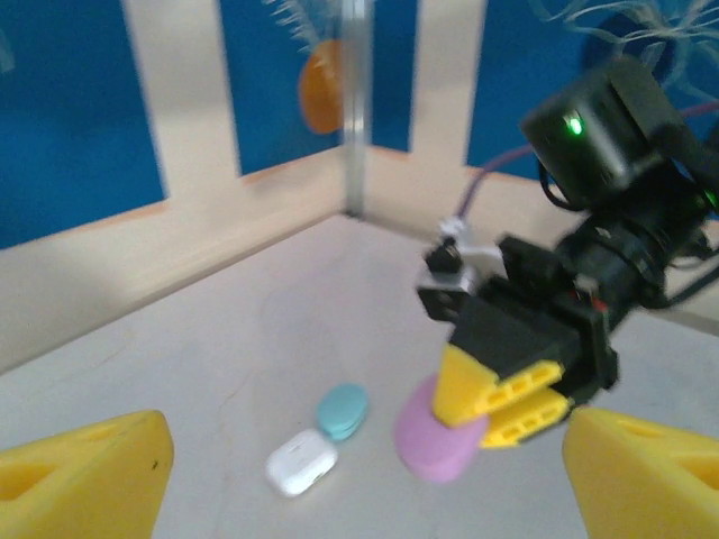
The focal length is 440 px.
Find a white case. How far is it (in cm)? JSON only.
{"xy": [300, 463], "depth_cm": 37.5}
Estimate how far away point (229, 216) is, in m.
0.71
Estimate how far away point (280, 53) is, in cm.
69.0
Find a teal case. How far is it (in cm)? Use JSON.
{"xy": [340, 411], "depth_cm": 42.2}
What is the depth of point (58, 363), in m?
0.51
